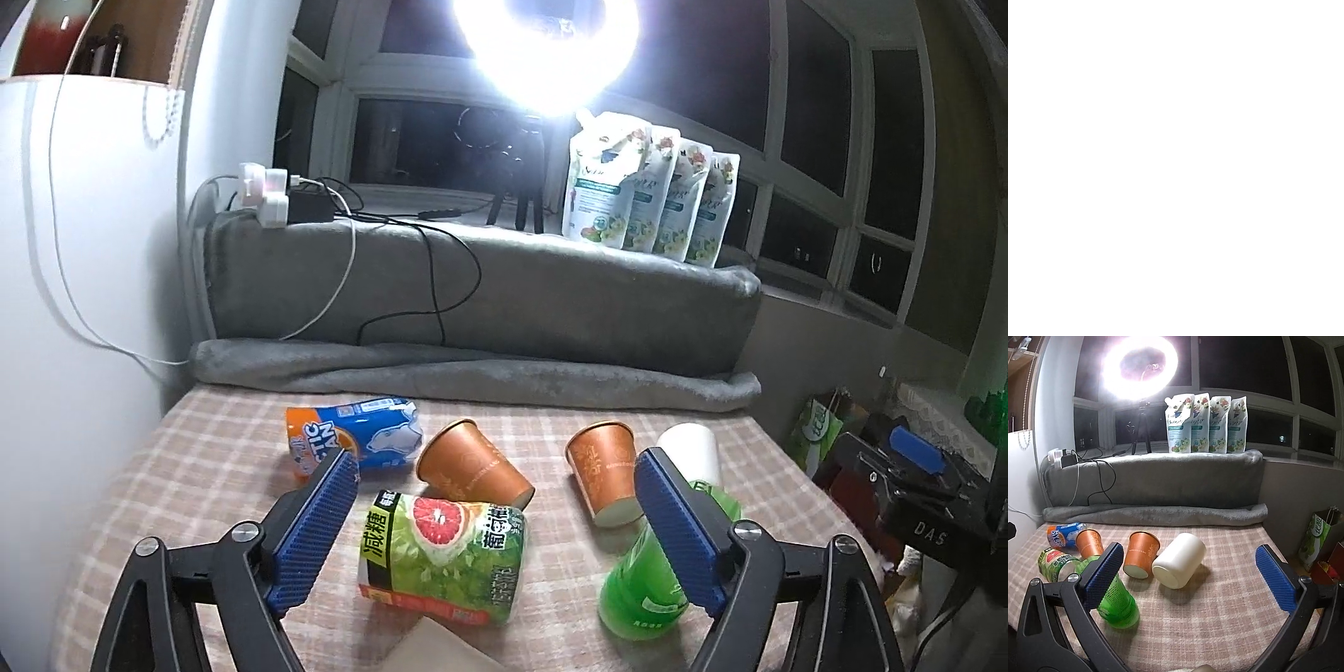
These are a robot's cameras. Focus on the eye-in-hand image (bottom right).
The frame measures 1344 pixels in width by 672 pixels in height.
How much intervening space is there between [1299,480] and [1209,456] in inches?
13.16

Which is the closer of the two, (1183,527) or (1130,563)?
(1130,563)

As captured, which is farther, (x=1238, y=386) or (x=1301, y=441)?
(x=1301, y=441)

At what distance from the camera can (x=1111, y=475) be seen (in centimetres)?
47.1

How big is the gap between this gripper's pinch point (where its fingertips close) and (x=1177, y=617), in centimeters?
17.2

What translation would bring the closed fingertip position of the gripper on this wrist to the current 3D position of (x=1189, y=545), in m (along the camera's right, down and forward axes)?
(0.014, 0.043, 0.159)

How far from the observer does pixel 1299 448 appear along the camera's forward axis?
1033 millimetres

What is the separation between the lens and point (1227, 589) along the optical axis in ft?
0.827

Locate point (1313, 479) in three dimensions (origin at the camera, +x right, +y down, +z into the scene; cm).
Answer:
(49.8, -8.8, 41.9)

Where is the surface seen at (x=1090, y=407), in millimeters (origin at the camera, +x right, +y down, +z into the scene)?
(-609, -656, 840)

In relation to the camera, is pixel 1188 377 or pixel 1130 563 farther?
pixel 1188 377

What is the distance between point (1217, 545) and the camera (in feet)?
1.238

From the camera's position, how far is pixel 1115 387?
43.3 cm

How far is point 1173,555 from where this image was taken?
264 millimetres

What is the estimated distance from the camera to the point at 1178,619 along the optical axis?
20.6 centimetres

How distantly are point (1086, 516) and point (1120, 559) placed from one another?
468 mm

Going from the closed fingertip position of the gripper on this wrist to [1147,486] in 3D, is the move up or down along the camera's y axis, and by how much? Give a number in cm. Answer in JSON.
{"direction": "up", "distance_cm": 8.5}

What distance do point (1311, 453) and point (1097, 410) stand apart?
191.2 centimetres

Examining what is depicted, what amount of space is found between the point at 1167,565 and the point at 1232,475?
12.81 inches

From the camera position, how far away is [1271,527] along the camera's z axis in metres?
0.510

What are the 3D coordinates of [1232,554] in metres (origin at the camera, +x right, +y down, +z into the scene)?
(0.130, 0.118, 0.342)

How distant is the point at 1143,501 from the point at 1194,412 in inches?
13.79

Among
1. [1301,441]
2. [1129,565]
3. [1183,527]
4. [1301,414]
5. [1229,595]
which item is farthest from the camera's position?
[1301,441]

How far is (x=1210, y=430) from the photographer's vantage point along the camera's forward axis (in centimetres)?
51.6

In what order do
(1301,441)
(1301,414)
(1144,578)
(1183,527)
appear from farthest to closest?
(1301,441) > (1301,414) > (1183,527) > (1144,578)

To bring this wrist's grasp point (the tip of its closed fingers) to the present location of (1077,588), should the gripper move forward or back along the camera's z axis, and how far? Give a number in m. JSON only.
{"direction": "back", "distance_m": 0.067}

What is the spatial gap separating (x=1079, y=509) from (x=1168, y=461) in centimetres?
36.1
